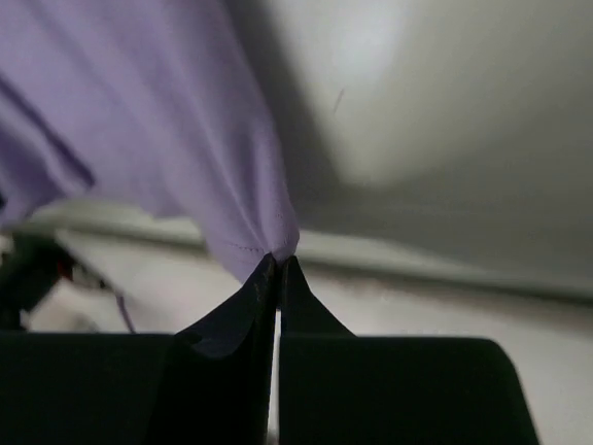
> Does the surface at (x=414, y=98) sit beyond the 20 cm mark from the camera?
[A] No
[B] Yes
A
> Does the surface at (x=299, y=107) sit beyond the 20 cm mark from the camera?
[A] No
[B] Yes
A
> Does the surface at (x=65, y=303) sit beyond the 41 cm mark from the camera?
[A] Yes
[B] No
A
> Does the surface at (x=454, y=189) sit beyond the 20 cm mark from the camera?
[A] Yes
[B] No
B
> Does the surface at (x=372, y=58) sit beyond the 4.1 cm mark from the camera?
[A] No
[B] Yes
B
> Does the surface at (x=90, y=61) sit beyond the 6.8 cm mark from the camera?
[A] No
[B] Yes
B
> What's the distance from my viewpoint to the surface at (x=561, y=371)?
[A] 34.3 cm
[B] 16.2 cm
B
